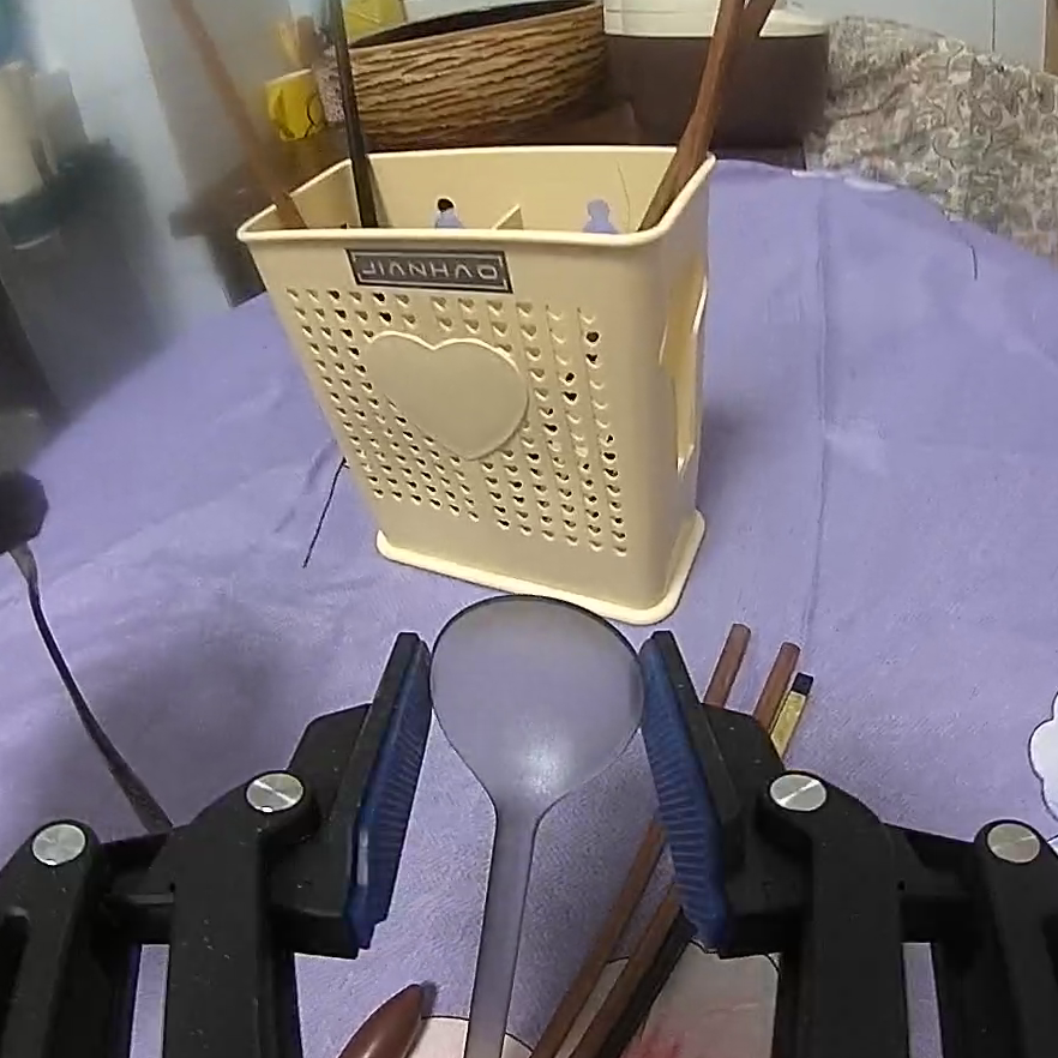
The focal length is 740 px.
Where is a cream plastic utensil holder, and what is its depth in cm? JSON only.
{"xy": [503, 366], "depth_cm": 20.9}
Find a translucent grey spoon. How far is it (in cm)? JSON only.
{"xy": [535, 686], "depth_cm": 11.9}
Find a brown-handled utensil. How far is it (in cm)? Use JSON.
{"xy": [715, 64], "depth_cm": 18.6}
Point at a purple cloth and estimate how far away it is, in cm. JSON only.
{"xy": [968, 486], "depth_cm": 28.8}
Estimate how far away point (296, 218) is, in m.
0.24
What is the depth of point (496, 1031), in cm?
9.4
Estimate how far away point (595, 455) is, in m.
0.22
